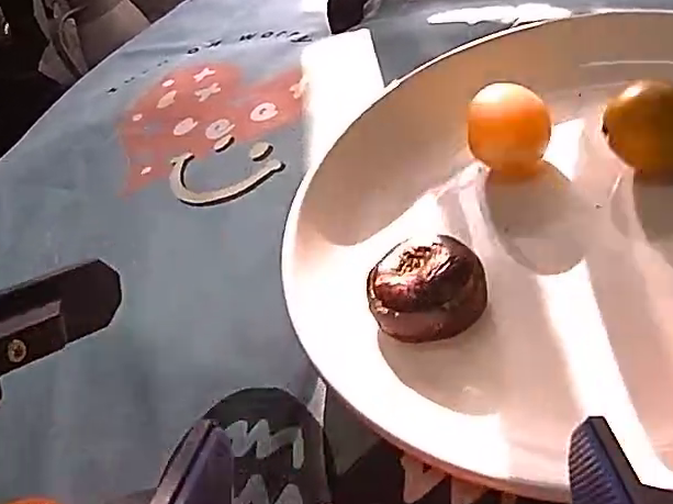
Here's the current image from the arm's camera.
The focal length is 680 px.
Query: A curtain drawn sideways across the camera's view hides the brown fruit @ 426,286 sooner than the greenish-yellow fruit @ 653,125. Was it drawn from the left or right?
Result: left
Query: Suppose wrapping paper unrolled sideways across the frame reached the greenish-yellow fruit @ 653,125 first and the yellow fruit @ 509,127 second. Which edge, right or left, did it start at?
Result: right
